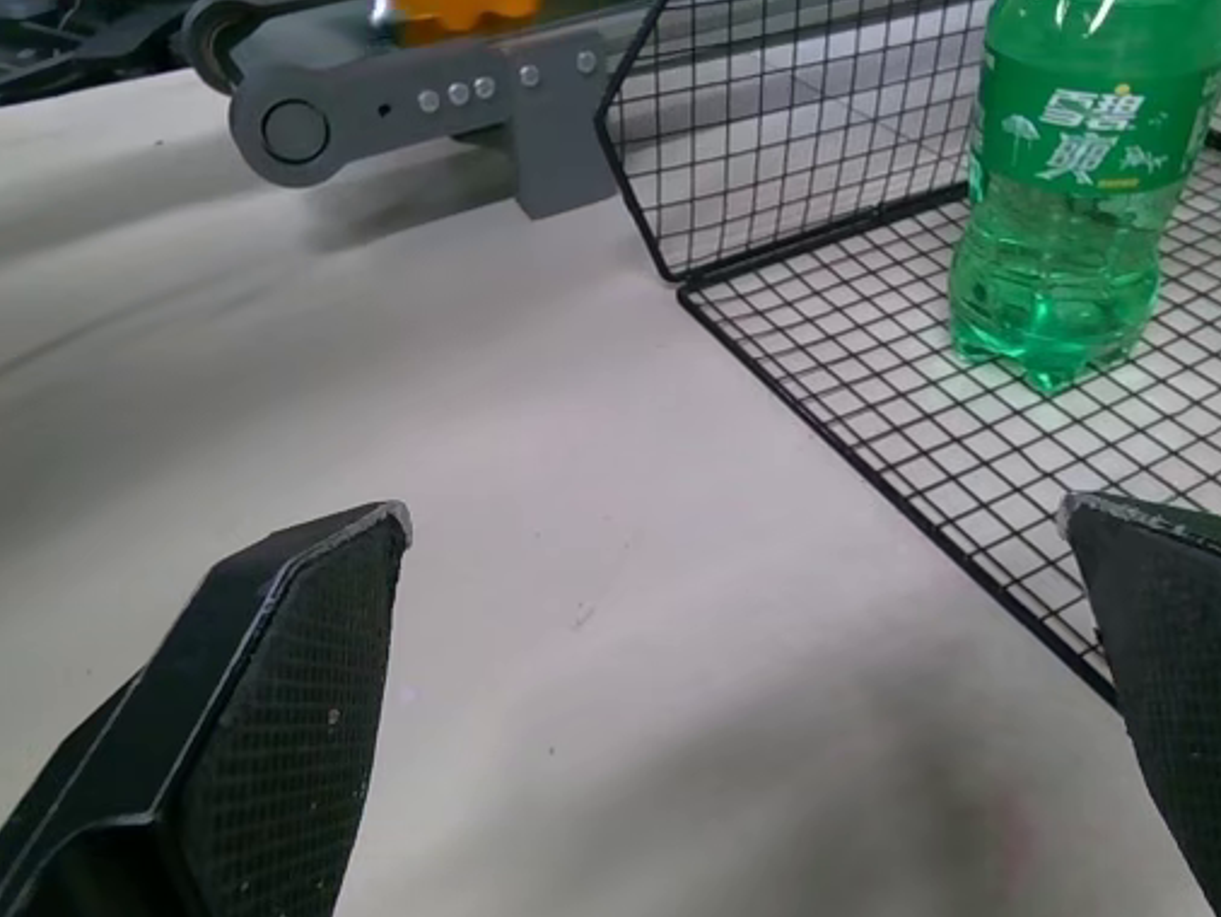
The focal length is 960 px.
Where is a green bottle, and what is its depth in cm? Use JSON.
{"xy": [1101, 148], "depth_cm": 24.3}
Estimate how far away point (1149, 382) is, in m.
0.298
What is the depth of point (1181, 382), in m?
0.297
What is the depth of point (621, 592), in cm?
23.8
